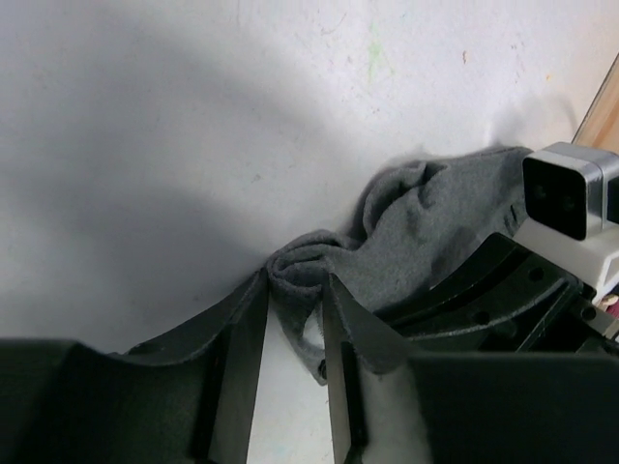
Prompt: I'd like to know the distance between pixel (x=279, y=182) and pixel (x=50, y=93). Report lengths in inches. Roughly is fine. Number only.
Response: 3

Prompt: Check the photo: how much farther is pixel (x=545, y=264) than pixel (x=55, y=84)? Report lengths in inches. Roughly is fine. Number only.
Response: 4

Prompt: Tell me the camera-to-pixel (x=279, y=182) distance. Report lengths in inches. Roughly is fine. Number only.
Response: 5

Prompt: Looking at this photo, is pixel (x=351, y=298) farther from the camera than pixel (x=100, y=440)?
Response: yes

